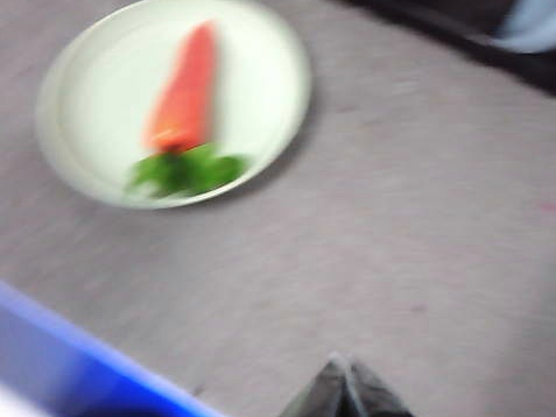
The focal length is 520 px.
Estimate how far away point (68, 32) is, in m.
0.464
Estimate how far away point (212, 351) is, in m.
0.368
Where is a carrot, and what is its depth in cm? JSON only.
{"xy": [176, 129], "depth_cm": 38.7}
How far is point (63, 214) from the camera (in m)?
0.402
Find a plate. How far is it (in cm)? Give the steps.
Pixel: (100, 89)
Endpoints: (40, 144), (305, 56)
Size in pixels = √((305 − 40)² + (144 − 56)²) = 279 px
Actual size ≈ 23.0 cm
Distance from the camera = focal length × actual size ÷ size in pixels = 520 × 23.0 ÷ 279 = 42.9 cm
